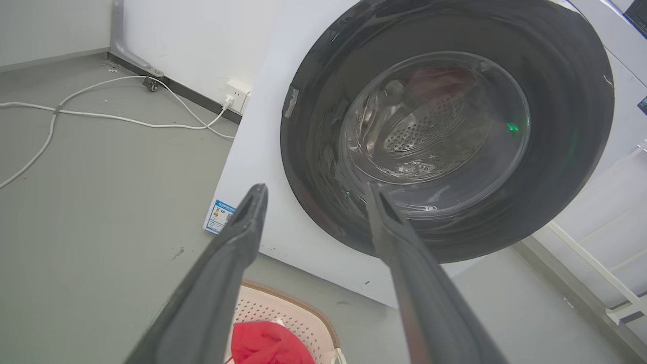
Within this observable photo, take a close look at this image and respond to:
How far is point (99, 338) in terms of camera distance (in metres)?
0.411

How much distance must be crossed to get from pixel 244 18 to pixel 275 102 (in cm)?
65.4

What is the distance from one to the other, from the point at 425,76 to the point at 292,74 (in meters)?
0.216

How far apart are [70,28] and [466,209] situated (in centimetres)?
126.1

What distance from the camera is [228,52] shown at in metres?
0.951

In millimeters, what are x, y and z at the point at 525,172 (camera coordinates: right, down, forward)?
(340, -4, 402)

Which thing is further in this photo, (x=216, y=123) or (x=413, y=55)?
(x=216, y=123)

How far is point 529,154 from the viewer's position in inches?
15.25

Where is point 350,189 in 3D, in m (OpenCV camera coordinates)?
(0.058, 0.029, 0.499)

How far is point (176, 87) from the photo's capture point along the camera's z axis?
1068 millimetres

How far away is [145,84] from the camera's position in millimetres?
1014

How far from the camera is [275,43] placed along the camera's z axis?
0.367 m

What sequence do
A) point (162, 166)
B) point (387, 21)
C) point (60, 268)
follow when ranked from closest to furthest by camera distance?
point (387, 21)
point (60, 268)
point (162, 166)

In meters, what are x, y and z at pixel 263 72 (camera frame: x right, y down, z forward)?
(-0.093, -0.163, 0.393)

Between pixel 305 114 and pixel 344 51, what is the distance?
0.110m

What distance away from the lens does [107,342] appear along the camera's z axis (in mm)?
413

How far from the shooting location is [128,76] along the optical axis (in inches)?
39.74

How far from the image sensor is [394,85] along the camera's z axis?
0.419 metres

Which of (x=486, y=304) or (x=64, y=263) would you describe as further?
(x=486, y=304)

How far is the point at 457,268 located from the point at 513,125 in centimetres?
35.6

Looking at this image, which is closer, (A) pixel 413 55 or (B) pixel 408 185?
(A) pixel 413 55

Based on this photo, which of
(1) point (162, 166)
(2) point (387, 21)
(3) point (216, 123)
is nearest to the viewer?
(2) point (387, 21)

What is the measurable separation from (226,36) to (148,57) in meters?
0.373
